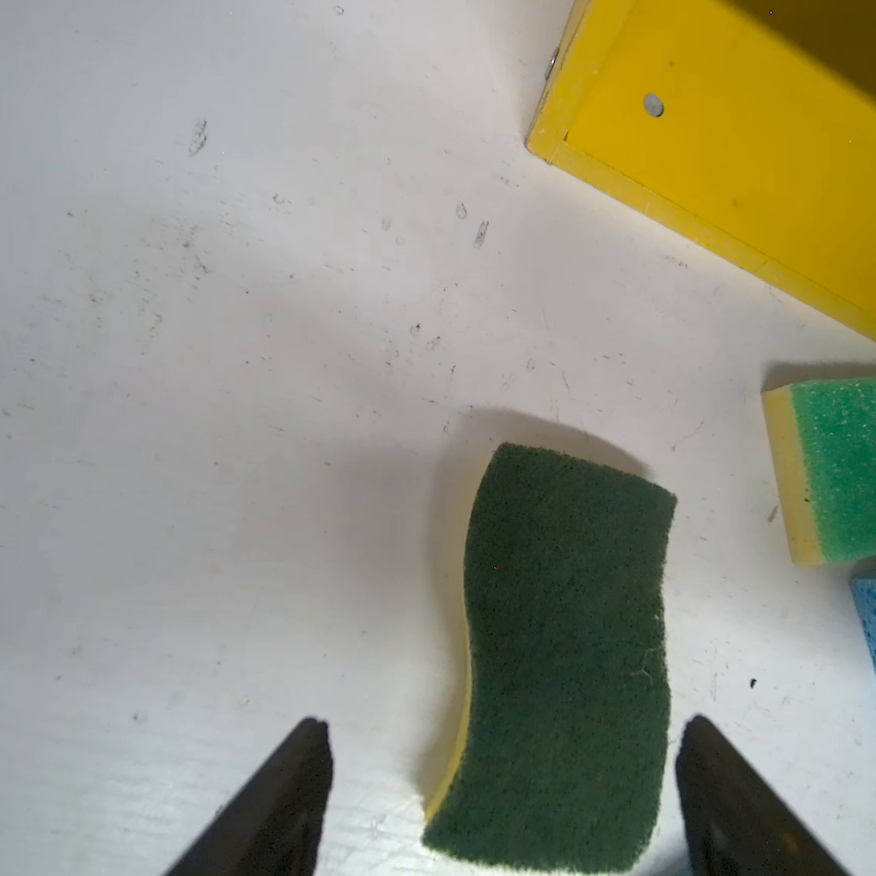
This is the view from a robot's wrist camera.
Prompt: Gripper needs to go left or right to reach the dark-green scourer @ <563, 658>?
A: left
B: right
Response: B

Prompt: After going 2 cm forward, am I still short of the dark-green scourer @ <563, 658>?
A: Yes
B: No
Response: A

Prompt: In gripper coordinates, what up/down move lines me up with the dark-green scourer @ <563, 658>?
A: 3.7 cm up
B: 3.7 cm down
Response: B

